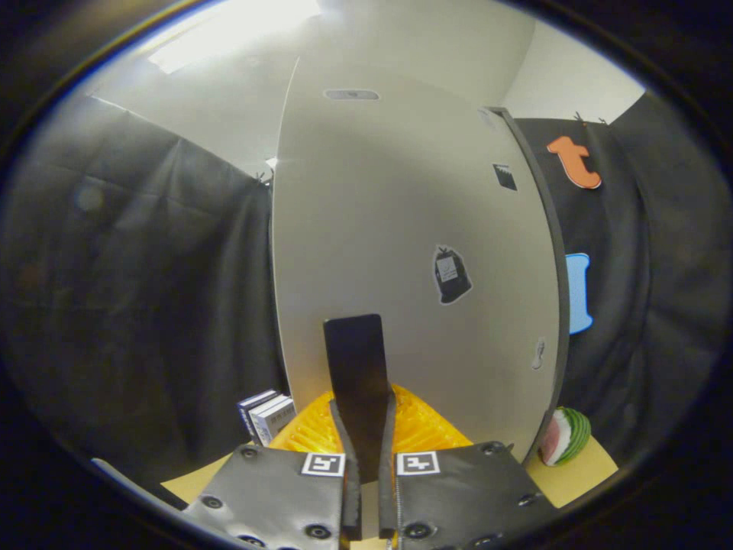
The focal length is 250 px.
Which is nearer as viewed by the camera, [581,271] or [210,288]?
[581,271]

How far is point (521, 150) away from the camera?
0.264 m

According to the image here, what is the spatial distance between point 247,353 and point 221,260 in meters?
0.404

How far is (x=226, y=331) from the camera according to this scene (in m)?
0.749

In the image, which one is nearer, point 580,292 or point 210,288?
point 580,292

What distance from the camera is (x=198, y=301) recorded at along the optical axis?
68.7 cm

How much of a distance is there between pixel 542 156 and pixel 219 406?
1.507m

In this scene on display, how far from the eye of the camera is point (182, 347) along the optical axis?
0.595m

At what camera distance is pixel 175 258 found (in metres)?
0.616

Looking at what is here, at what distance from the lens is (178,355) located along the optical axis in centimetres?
57.2

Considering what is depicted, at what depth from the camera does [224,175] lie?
0.820 metres

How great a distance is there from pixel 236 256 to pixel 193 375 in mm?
523

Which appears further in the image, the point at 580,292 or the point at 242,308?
the point at 242,308

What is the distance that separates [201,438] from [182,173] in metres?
1.026

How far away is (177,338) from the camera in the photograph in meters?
0.586

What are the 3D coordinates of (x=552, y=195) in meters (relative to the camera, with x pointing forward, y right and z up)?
(0.624, 0.614, 0.315)

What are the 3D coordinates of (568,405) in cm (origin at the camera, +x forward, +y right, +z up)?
(57.7, 76.3, -55.6)

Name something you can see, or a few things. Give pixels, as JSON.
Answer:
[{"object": "flat black handle", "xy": [356, 367]}, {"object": "tan tabletop", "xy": [582, 474]}, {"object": "tall pale grey cabinet door", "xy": [405, 251]}, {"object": "small black sticker", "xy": [451, 276]}, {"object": "watermelon-slice toy", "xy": [564, 435]}]
